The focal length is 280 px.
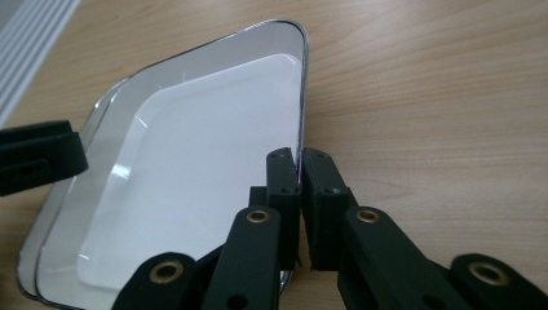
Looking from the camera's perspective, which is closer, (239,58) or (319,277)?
(319,277)

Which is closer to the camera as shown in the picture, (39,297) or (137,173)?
(39,297)

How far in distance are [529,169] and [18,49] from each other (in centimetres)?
53.4

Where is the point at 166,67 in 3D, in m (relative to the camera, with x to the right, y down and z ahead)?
(-0.077, -0.062, 0.200)

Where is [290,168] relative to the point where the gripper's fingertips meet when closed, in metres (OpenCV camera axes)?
(-0.004, -0.002, -0.024)

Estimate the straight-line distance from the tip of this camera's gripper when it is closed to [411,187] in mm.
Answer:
62

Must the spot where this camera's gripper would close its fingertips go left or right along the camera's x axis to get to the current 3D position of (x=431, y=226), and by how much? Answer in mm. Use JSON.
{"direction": "right", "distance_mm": 61}

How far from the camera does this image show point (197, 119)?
19.0 cm

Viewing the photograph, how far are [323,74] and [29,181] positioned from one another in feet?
0.562

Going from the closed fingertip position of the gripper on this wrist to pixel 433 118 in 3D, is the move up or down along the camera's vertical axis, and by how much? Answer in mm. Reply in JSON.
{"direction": "up", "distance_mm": 26}

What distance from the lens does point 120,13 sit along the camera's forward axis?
327mm

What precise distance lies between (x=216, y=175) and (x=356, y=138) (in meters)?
0.082

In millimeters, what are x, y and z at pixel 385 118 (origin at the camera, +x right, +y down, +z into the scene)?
(62, -20, 156)

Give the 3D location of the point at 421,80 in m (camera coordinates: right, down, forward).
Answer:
(0.085, -0.042, 0.160)

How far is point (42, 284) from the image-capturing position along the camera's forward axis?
0.510 feet

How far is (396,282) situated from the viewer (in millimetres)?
49

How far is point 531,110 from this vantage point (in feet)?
0.438

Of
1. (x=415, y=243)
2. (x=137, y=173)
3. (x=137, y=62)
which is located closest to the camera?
(x=415, y=243)

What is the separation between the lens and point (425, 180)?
13.4 centimetres

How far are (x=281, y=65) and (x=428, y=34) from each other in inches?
3.70

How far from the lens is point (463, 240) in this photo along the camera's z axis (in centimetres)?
11.8

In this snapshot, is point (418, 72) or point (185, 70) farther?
point (185, 70)

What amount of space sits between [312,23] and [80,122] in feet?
0.705

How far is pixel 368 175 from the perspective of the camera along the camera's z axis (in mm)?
144

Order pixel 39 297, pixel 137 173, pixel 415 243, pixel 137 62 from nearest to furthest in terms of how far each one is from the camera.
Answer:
pixel 415 243, pixel 39 297, pixel 137 173, pixel 137 62

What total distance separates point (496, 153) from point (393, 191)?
0.050 m

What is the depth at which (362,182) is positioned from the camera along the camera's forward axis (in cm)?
14.3
